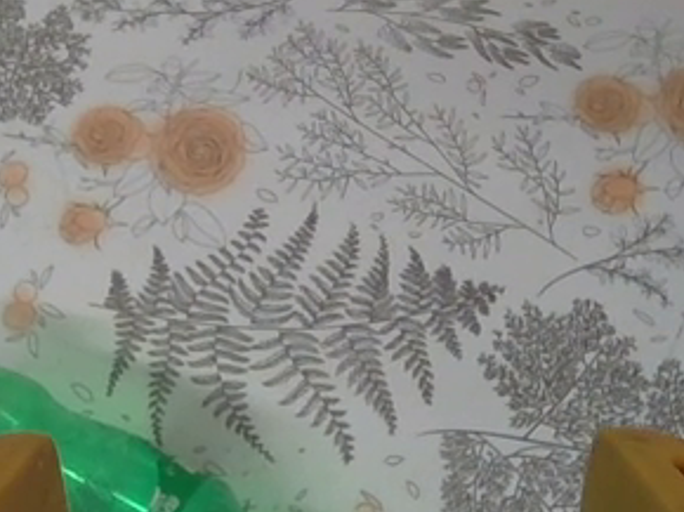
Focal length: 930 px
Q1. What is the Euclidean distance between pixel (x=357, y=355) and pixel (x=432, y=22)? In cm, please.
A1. I'd say 15 cm.

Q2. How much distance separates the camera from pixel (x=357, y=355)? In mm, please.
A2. Its depth is about 371 mm.

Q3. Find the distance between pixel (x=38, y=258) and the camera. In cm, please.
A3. Depth: 38 cm.

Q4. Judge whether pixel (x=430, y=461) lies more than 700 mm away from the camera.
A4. No

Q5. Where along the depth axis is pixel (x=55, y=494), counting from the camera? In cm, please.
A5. Its depth is about 10 cm.

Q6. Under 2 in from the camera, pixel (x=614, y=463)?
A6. No

